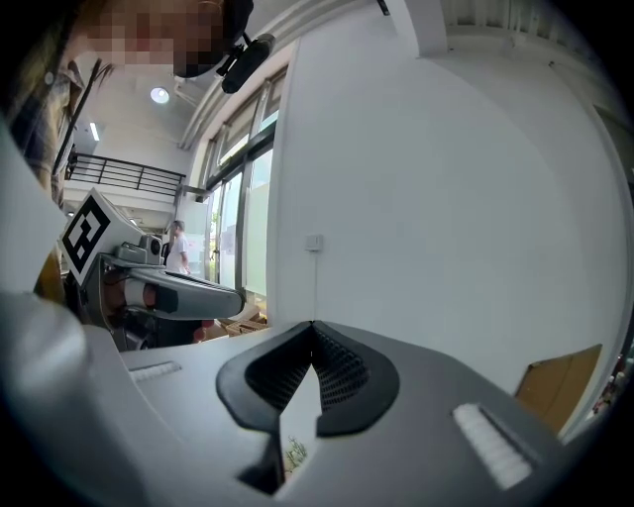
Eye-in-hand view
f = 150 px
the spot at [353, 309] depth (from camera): 633 mm
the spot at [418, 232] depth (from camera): 504 mm
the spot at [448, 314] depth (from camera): 421 mm
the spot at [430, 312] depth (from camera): 459 mm
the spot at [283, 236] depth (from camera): 895 mm
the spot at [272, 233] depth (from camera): 934 mm
